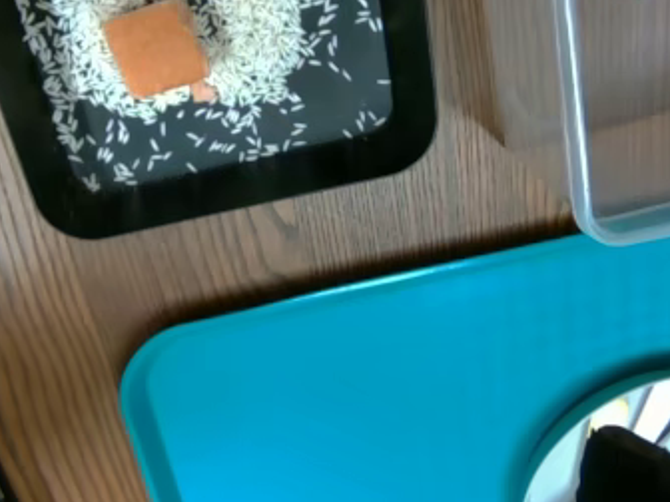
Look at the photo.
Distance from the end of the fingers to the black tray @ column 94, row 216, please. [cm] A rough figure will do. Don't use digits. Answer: Twenty-five centimetres
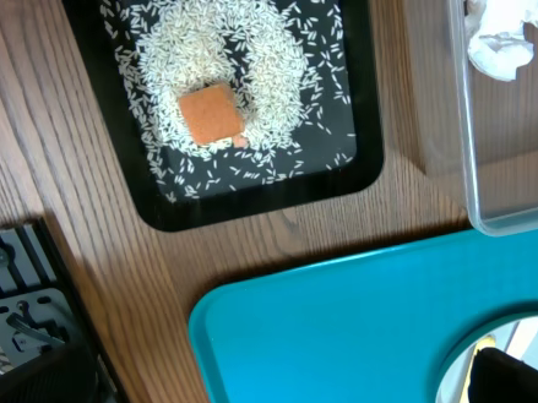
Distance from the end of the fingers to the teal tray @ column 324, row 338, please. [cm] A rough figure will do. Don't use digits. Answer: Thirty-one centimetres
